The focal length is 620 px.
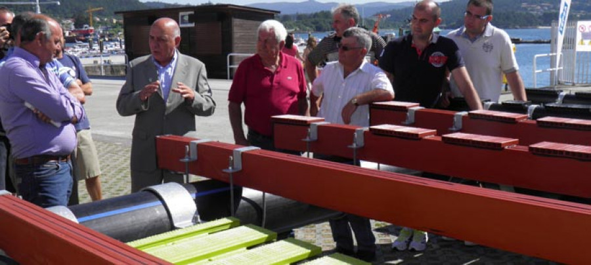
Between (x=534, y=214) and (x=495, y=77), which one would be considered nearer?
(x=534, y=214)

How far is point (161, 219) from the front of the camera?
240 cm

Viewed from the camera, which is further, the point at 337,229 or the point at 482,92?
the point at 482,92

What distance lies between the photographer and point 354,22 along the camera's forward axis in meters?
5.73

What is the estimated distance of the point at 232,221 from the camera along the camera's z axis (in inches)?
94.0

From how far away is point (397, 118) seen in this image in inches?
154

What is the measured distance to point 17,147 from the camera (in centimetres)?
346

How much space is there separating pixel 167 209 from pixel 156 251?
16.4 inches

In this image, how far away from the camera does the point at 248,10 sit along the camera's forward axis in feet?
90.6

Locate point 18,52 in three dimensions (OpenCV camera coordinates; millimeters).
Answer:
(-1476, -429, 3318)

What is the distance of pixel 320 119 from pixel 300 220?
91 cm

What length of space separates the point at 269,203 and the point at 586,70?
1737cm

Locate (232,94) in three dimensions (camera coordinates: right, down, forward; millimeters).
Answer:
(-479, -285, 4699)

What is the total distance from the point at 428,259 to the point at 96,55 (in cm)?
6984

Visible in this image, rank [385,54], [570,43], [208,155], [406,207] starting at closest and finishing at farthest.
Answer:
1. [406,207]
2. [208,155]
3. [385,54]
4. [570,43]

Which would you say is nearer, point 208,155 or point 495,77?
point 208,155

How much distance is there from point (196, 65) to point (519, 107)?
2.22 meters

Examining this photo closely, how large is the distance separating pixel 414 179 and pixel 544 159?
758 millimetres

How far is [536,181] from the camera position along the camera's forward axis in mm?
2555

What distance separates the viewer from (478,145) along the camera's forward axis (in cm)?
272

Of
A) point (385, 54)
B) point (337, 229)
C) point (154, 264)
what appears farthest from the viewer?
point (385, 54)

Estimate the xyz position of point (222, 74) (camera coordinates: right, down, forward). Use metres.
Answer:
(-3.18, -2.52, 26.98)

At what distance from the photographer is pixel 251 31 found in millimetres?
27859
